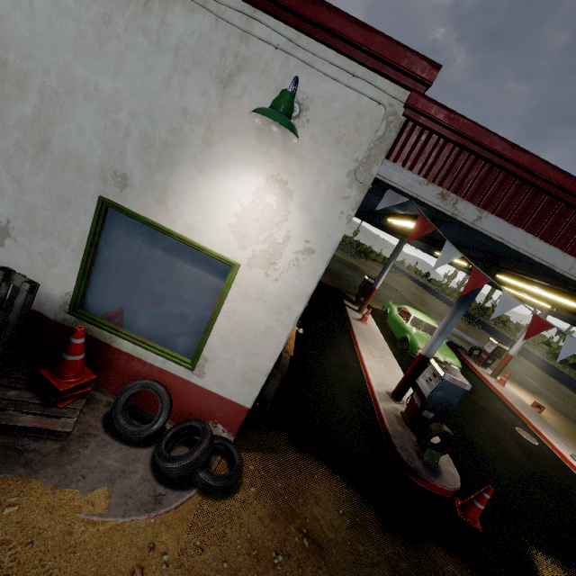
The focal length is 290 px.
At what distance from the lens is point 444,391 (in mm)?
5961

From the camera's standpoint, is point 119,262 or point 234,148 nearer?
point 234,148

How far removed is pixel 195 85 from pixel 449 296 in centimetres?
7227

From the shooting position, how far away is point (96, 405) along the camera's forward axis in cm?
378

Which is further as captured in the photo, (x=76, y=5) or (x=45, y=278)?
(x=45, y=278)

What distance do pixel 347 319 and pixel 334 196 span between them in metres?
9.48

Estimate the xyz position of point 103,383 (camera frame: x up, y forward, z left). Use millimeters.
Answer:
(-1306, 3924, 2508)

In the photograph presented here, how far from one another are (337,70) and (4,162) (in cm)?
372

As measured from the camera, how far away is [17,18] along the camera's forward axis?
9.24 ft

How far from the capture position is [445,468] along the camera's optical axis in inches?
222

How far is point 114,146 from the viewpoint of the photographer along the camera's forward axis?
307 cm

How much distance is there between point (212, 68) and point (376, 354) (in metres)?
8.83

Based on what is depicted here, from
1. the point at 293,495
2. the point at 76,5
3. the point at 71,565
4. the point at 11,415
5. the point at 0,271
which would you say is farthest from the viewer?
the point at 293,495

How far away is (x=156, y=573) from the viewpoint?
8.55ft

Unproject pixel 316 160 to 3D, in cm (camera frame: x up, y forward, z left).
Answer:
(131, 296, -29)

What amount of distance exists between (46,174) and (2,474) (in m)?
3.08

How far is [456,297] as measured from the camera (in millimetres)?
60875

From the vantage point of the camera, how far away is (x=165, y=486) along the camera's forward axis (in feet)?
10.8

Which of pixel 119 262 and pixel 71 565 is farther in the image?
pixel 119 262

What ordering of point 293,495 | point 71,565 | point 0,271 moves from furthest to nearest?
point 293,495 → point 0,271 → point 71,565

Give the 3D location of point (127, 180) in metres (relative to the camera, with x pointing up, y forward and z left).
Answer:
(1.18, 3.16, 1.76)

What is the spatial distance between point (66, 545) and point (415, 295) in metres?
35.4

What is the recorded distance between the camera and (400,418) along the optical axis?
6594 millimetres
